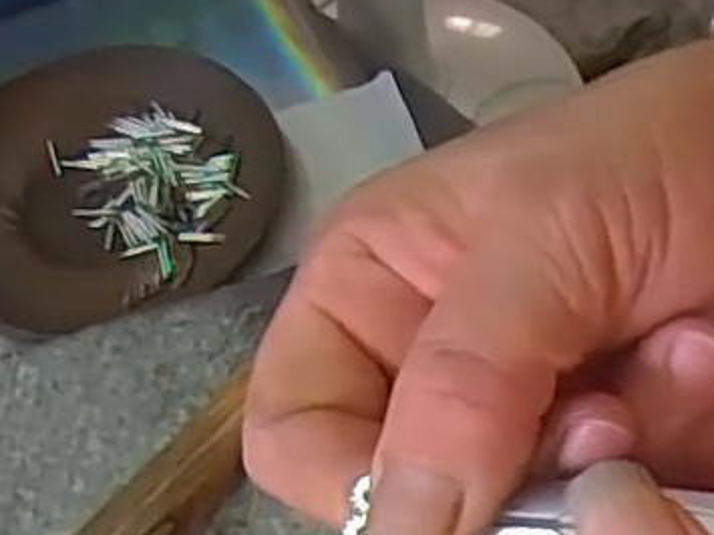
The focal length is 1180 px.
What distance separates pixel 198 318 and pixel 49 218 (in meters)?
0.114

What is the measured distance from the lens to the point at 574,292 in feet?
0.558

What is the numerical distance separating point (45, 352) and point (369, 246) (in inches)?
4.70

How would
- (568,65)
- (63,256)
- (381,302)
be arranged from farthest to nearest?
(568,65), (63,256), (381,302)

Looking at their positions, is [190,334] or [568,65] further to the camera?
[568,65]

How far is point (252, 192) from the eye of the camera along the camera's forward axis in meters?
0.382

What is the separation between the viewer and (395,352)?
0.200 m

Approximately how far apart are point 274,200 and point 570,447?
0.219 m

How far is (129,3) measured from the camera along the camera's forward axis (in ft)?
1.513

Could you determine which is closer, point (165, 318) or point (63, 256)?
point (165, 318)

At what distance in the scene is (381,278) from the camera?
7.82 inches

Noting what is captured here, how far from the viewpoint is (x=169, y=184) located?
385 millimetres

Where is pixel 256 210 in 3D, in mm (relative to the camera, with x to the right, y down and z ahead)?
(-32, -18, 376)

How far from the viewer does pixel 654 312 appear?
181 mm

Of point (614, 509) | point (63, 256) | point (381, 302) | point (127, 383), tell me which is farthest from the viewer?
point (63, 256)

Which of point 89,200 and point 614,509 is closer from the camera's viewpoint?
point 614,509

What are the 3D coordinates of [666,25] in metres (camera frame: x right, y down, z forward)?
(0.315, -0.247, 1.207)

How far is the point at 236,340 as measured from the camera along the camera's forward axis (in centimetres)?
28.7

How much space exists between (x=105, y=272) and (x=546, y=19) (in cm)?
99.6

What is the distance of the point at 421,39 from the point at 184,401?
85.2 centimetres

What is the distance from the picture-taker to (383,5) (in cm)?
105.5

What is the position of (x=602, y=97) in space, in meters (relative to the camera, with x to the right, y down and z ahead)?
(0.040, -0.028, 0.194)

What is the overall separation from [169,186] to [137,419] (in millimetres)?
126
